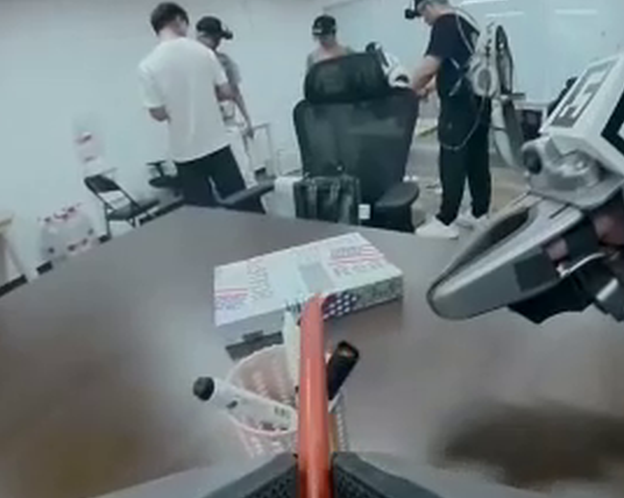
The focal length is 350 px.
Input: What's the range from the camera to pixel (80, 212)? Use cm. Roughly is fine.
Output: Somewhere near 305 cm.
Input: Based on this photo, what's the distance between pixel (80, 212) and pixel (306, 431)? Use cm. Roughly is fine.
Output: Best guess: 370 cm.
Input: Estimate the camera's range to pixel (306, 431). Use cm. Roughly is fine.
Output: 12 cm.
